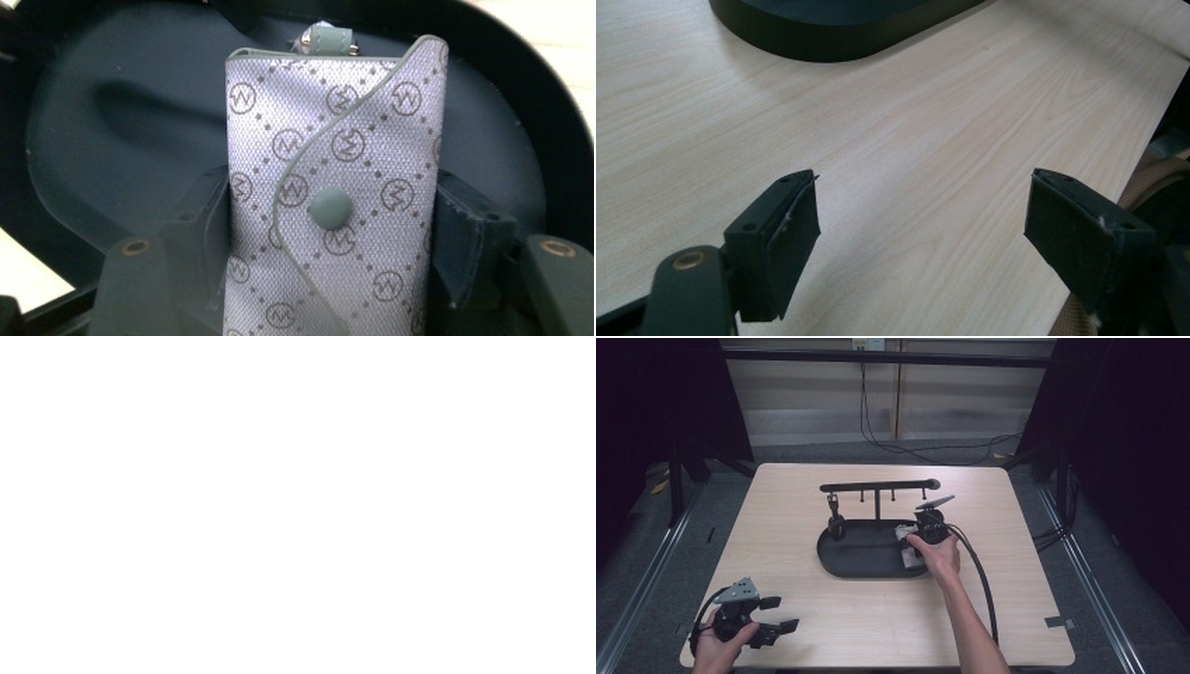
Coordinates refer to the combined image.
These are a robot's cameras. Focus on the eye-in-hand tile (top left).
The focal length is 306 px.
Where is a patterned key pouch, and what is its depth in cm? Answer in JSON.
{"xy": [336, 203], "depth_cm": 7.5}
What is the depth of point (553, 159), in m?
0.094
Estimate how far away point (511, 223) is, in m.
0.065
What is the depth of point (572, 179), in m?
0.086
